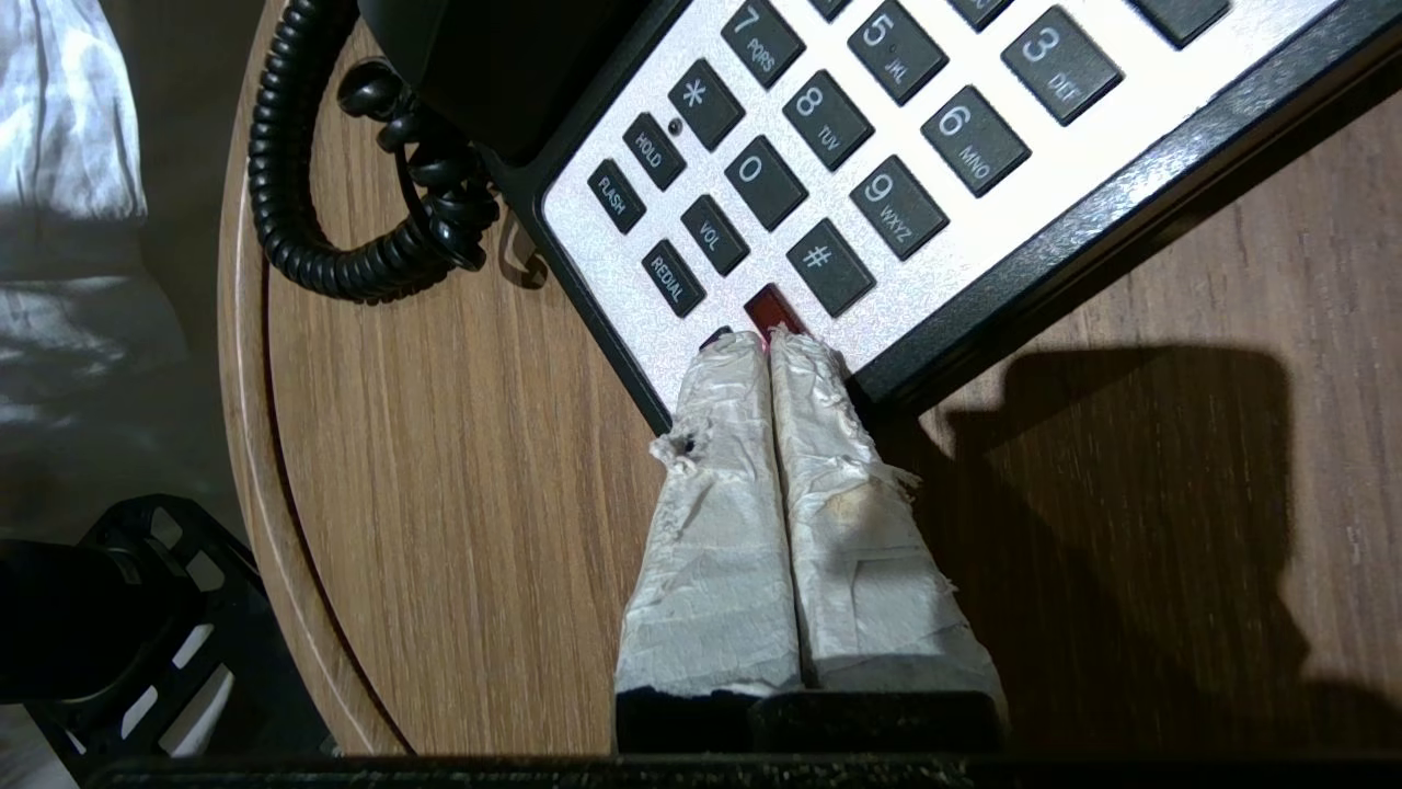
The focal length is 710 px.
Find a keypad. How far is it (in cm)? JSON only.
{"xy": [835, 129], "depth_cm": 12.0}
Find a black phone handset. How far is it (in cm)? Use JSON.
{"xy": [391, 266], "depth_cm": 20.4}
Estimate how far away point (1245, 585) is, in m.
0.130
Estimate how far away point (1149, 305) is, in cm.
13.6
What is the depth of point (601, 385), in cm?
19.1
